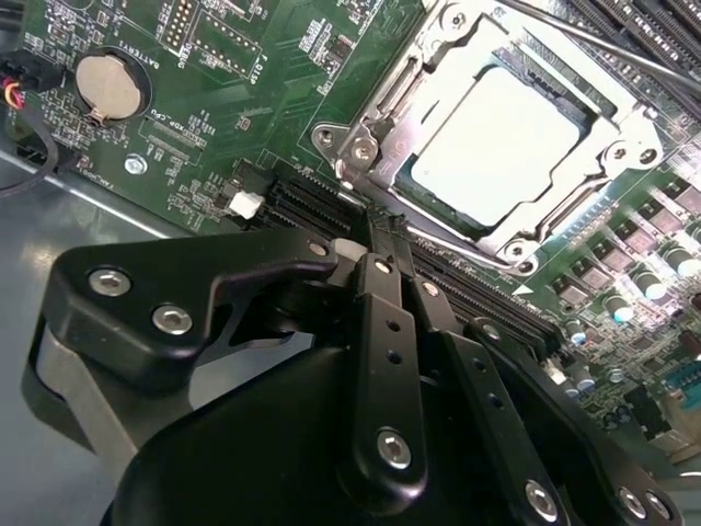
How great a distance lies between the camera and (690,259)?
15.8 centimetres

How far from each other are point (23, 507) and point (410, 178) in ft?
0.938

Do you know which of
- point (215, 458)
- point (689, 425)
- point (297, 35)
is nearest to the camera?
point (215, 458)

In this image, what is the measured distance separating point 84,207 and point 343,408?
0.433 ft

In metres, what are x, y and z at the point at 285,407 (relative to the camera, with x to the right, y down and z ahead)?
(-0.010, 0.024, 0.070)

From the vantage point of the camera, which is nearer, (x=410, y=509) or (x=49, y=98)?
(x=410, y=509)

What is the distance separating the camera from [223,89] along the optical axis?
0.459ft

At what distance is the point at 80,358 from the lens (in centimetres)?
6.7

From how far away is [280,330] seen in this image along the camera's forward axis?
10.8 centimetres

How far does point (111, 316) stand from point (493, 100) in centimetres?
11.8

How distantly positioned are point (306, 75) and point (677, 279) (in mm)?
165

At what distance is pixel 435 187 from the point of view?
0.484 ft

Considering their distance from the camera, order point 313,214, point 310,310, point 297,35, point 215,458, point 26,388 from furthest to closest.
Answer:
point 313,214
point 297,35
point 310,310
point 26,388
point 215,458

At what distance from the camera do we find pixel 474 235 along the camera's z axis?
162 millimetres

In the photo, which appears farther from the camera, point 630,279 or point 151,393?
point 630,279

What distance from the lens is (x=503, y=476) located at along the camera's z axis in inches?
2.61

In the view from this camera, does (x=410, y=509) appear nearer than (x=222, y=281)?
Yes

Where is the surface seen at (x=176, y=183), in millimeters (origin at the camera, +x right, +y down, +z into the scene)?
(-63, -29, 160)

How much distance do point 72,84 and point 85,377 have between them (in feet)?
0.384

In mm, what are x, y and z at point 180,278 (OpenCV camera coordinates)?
(-31, 3, 79)

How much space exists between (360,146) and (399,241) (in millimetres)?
34

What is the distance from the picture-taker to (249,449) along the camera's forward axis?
0.060m

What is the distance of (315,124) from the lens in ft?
0.474
